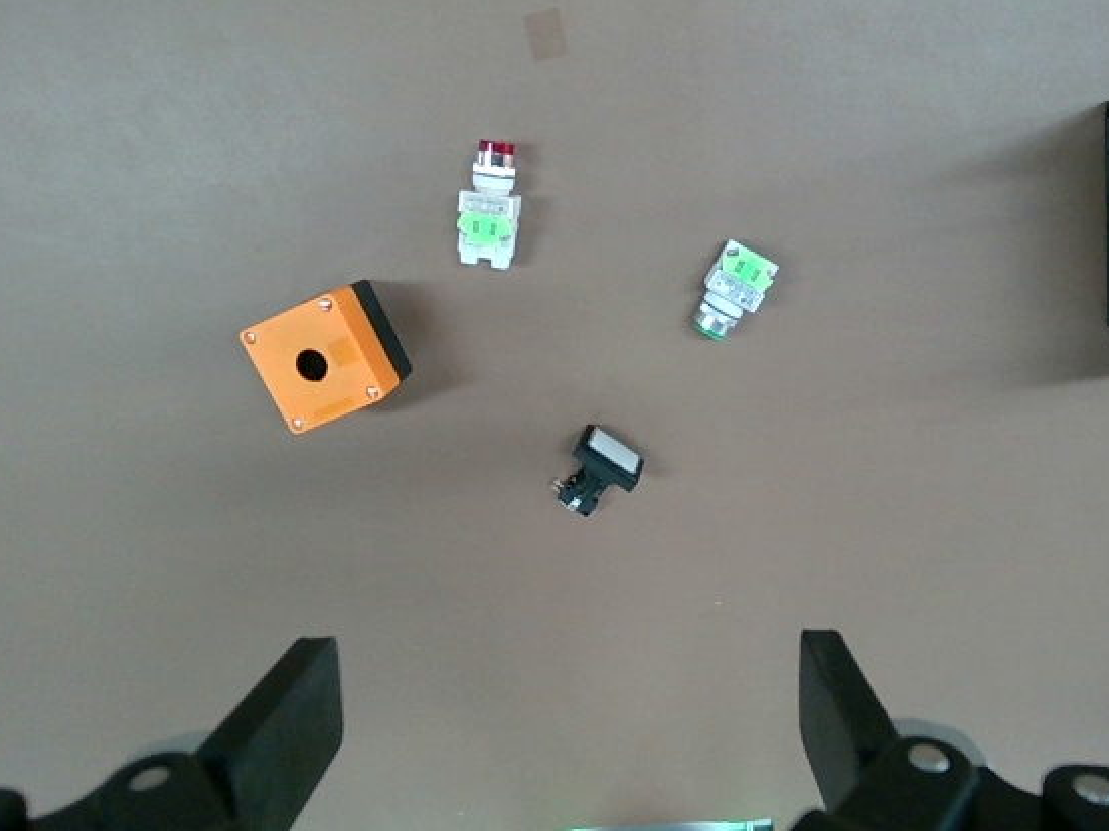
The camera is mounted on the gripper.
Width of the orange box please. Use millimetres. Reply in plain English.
Side to side, the width of the orange box is about 89 millimetres.

